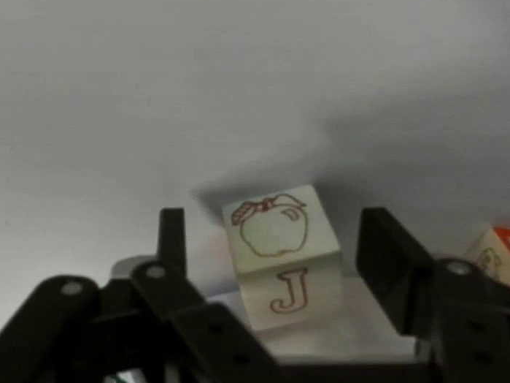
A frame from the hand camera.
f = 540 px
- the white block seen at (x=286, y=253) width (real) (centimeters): 3
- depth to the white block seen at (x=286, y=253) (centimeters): 15
